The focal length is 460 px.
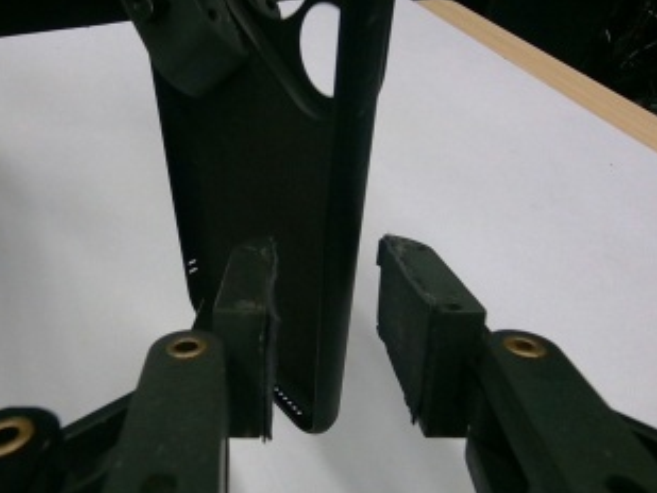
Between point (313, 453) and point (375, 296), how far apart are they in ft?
0.301

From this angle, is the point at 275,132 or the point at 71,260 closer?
the point at 275,132

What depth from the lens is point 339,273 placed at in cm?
10.8

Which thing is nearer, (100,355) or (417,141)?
(100,355)

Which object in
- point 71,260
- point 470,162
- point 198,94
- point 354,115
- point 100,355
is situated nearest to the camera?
point 354,115

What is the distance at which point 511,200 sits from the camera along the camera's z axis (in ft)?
1.076

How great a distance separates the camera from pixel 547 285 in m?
0.280

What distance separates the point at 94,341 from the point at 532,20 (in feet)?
5.206

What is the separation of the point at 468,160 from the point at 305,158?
0.278 meters

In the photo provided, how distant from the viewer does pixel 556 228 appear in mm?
314

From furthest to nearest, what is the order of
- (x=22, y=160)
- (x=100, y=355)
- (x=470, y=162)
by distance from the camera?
(x=470, y=162) → (x=22, y=160) → (x=100, y=355)

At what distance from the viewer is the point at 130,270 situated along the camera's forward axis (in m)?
0.251

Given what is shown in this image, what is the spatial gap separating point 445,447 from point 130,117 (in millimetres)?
312

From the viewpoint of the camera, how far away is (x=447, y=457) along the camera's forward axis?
205 millimetres

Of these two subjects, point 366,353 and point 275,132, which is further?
point 366,353

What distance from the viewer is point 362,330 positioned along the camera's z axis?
0.800 feet

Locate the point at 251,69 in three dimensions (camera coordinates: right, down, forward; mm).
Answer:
(-18, -41, 104)

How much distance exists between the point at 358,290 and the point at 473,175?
0.465ft

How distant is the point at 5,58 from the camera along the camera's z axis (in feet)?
1.264

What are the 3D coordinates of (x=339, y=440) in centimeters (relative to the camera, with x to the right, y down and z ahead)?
(0.4, 8.5, 20.4)

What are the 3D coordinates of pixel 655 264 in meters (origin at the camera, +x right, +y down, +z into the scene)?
(0.202, 0.011, 0.301)

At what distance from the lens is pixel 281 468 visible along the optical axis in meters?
0.193

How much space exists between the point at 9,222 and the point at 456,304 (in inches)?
11.29
